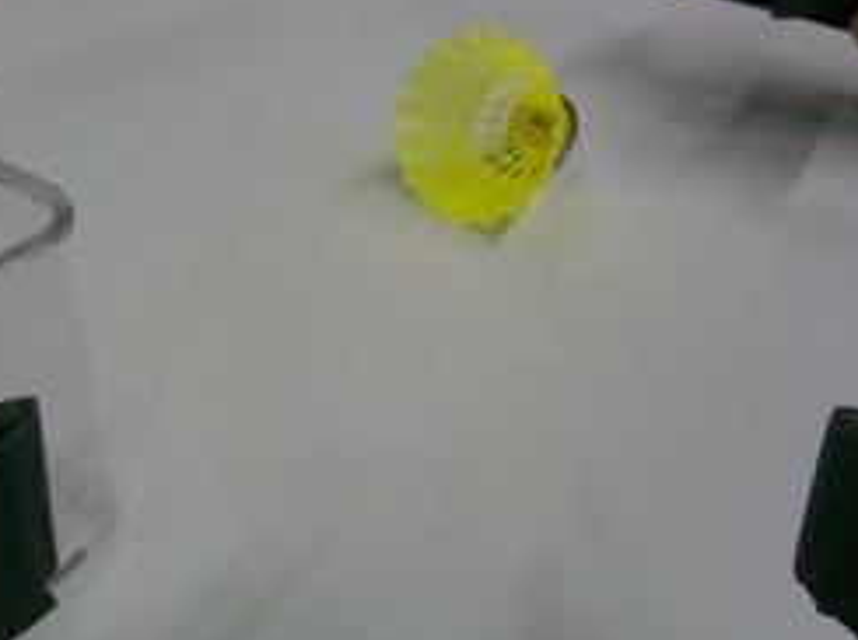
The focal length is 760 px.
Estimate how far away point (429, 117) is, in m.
0.280
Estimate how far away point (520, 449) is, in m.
0.200
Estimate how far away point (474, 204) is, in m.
0.277
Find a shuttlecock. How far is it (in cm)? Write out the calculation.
Location: (481, 124)
Opposite edges: (411, 194), (545, 60)
Apparent span = sqrt((545 - 411)^2 + (194 - 60)^2) = 190 px
Physical span ≈ 6.5 cm
Distance from the camera = focal length * physical span / apparent span = 760 * 6.5 / 190 = 26.0 cm
